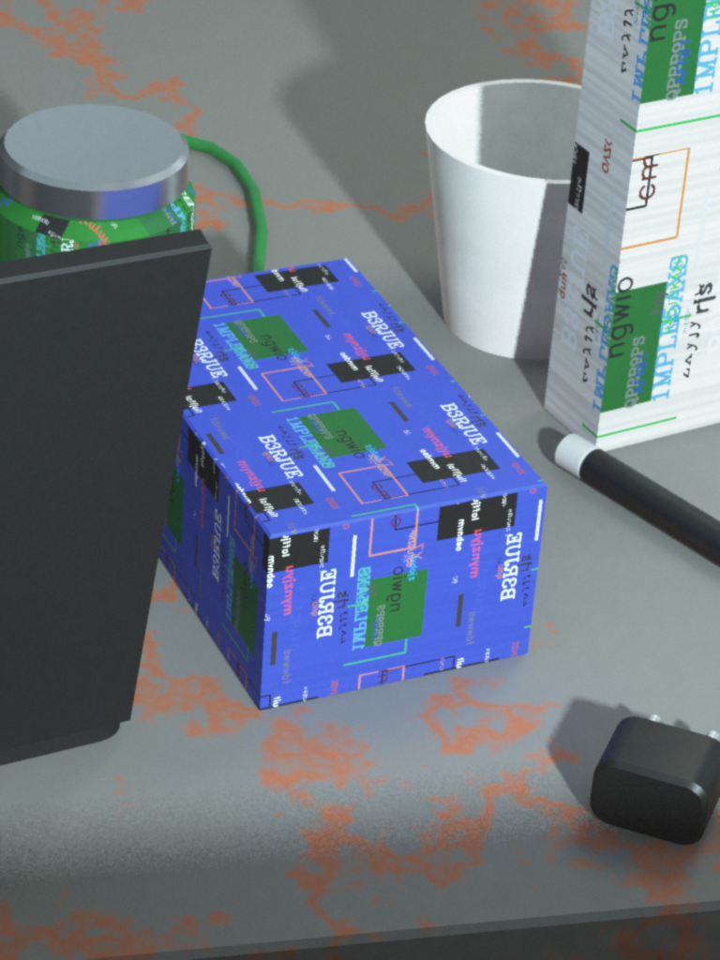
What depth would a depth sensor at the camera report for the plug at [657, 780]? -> 85.6 cm
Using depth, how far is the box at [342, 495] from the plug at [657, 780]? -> 13.2 cm
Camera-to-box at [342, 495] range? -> 89.4 cm
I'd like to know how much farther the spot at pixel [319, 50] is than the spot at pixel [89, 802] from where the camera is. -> 47.2 cm
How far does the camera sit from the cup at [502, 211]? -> 106.4 cm
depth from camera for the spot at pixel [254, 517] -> 88.2 cm
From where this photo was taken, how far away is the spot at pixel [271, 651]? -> 89.7 cm
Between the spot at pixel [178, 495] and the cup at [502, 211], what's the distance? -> 19.3 cm
